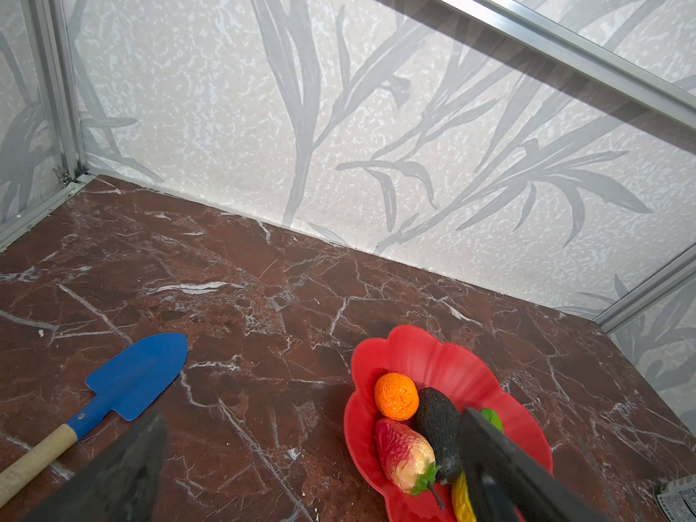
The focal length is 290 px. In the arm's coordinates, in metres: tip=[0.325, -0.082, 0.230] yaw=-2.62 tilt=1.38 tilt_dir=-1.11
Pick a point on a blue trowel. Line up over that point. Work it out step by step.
Blue trowel: at (139, 375)
Spot straight below the gripper: below the picture
Error right in the picture ≈ -0.104 m
Error up in the picture ≈ 0.123 m
Picture right, in the arm's axes = (cos(yaw), sin(yaw)) = (cos(-2.62), sin(-2.62)) = (-0.867, -0.498)
Picture up, in the arm's axes = (-sin(yaw), cos(yaw)) = (0.498, -0.867)
Move = error right × picture right + error up × picture up = -0.104 × (-0.867, -0.498) + 0.123 × (0.498, -0.867) = (0.151, -0.055) m
New position = tip + move = (0.325, -0.082) + (0.151, -0.055) = (0.476, -0.137) m
Length of the move = √(0.151² + (-0.055)²) = 0.161 m
Lined up to begin with (within 0.02 m)? 0.161 ≥ 0.02, so no
